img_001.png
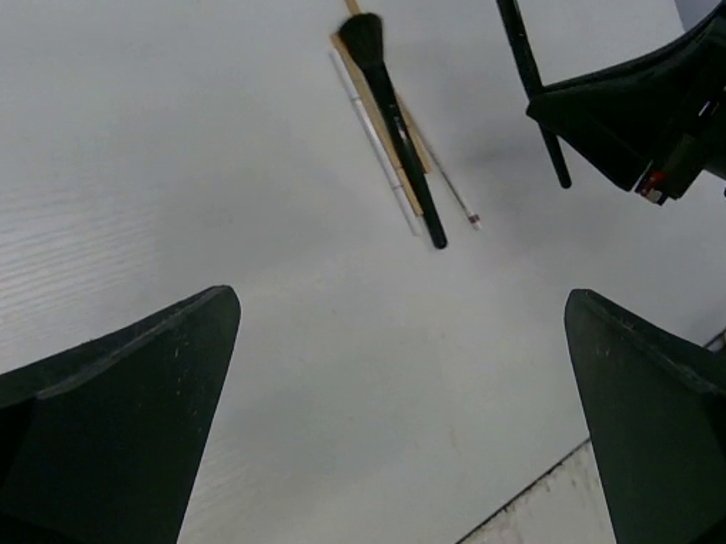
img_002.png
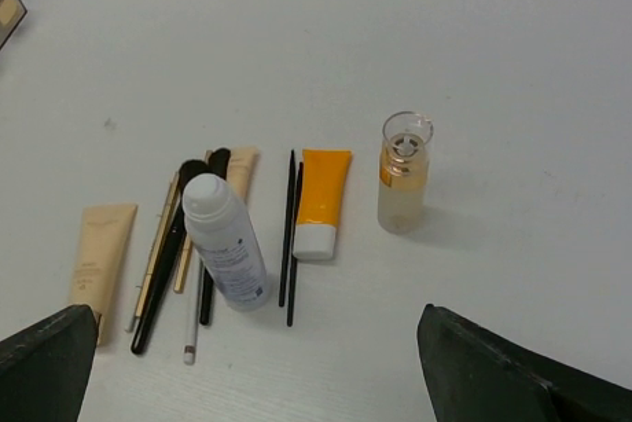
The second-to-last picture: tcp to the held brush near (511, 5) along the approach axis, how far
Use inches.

Approx. 8.9 in

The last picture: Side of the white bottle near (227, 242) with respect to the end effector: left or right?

Left

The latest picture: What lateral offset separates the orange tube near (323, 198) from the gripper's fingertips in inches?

Right 2.3 in

